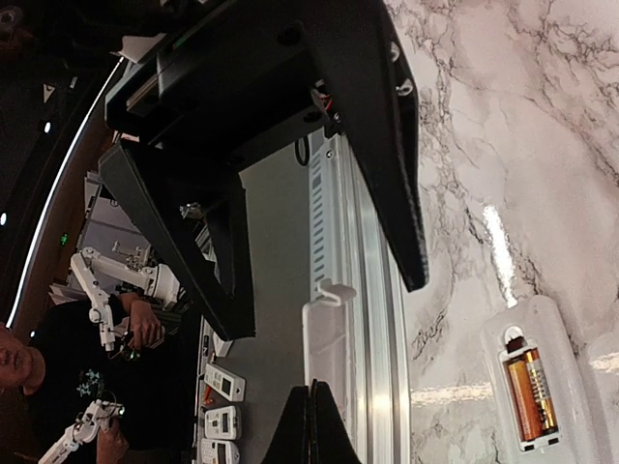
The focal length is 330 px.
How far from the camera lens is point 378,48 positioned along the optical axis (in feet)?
0.214

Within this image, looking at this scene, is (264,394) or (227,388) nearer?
(264,394)

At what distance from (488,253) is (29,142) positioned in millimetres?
5493

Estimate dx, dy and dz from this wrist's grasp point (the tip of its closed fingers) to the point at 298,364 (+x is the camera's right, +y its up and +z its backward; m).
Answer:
(-0.006, -0.095, -0.246)

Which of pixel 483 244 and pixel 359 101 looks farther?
pixel 483 244

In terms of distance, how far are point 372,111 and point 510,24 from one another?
0.811 ft

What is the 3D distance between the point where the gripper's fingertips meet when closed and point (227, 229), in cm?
7.1

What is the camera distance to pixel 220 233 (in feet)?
0.436

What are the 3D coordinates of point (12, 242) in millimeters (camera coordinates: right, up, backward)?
(-4347, -188, -3683)

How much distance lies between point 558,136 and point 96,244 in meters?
3.526

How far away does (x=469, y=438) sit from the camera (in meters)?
0.160

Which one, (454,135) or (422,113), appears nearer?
(454,135)

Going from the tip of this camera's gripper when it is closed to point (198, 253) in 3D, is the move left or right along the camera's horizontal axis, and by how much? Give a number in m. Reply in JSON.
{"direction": "left", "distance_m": 0.036}

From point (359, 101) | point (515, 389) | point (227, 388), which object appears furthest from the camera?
point (227, 388)

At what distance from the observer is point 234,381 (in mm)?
434

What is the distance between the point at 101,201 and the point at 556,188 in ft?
11.928

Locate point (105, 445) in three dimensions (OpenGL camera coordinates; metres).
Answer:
(-0.521, -0.573, -0.651)

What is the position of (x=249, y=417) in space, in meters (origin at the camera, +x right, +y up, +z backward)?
(-0.073, -0.258, -0.406)

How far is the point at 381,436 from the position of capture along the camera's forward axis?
217mm

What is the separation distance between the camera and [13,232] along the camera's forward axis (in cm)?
368.3

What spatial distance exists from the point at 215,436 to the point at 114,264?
2.211ft

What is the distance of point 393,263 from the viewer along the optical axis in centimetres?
26.6

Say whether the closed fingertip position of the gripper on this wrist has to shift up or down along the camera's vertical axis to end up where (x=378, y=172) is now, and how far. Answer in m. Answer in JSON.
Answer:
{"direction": "up", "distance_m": 0.064}

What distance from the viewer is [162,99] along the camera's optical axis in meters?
0.092

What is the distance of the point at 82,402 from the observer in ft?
2.344

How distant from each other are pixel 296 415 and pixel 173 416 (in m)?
0.974

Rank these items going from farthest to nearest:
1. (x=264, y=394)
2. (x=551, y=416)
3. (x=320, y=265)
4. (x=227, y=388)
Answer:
(x=227, y=388) → (x=264, y=394) → (x=320, y=265) → (x=551, y=416)
